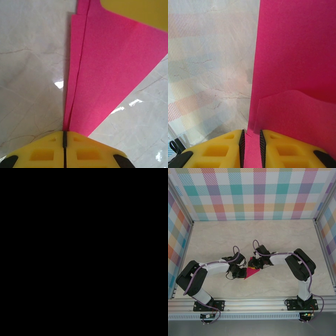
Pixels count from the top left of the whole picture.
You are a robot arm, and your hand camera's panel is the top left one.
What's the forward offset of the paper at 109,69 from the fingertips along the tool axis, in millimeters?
13 mm

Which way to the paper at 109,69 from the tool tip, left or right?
right

